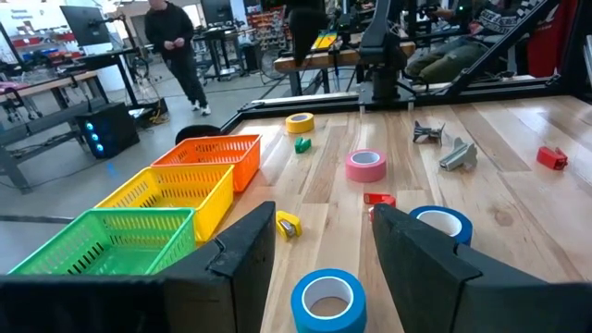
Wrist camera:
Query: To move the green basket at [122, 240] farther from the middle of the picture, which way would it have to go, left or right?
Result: left
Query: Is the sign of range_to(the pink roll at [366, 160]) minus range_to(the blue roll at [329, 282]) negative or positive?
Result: positive
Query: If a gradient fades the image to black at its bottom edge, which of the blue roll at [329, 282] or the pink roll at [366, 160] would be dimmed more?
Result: the blue roll
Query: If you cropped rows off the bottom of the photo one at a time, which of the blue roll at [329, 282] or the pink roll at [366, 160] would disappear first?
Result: the blue roll
